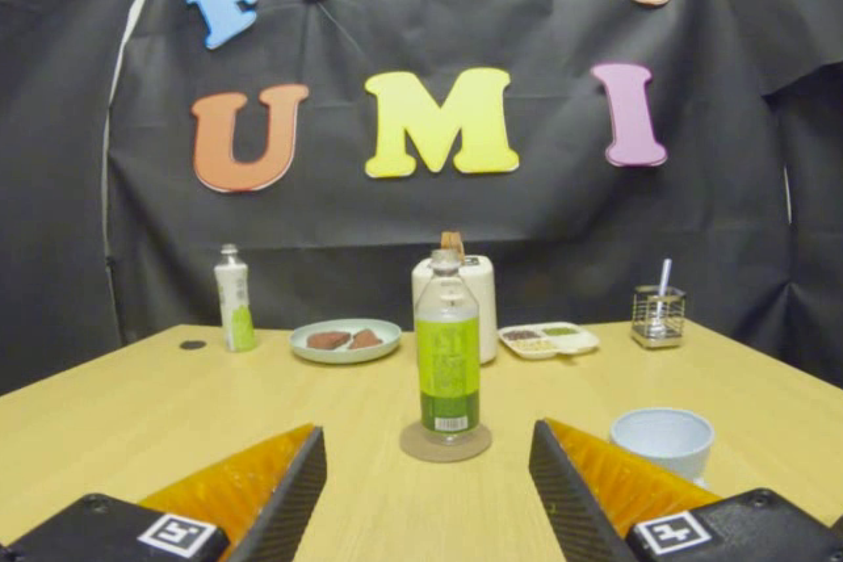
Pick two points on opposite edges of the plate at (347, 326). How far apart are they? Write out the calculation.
Actual size ≈ 19.6 cm
Edge pixels: (290, 340), (398, 340)
Size in the image = 398 − 290 = 108 px
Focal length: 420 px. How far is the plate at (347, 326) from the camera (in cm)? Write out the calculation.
Depth = focal length × actual size ÷ size in the image = 420 × 19.6 ÷ 108 = 76.2 cm
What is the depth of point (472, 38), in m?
0.87
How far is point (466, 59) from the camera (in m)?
0.87
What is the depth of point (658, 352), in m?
0.62
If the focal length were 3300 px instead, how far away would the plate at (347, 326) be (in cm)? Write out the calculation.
Depth = focal length × actual size ÷ size in the image = 3300 × 19.6 ÷ 108 = 598.9 cm
